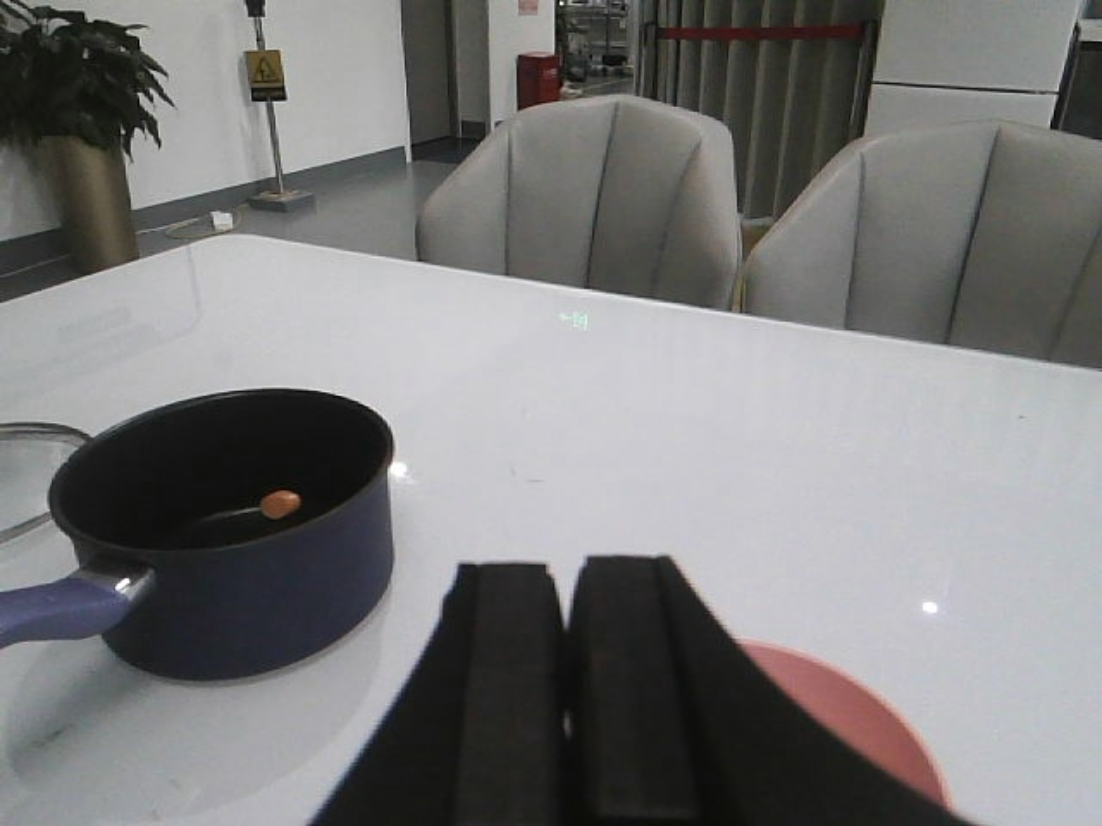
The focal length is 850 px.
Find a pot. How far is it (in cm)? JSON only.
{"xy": [200, 585], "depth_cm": 38.7}
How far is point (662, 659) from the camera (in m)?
0.093
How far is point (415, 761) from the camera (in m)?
0.075
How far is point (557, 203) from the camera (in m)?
1.277
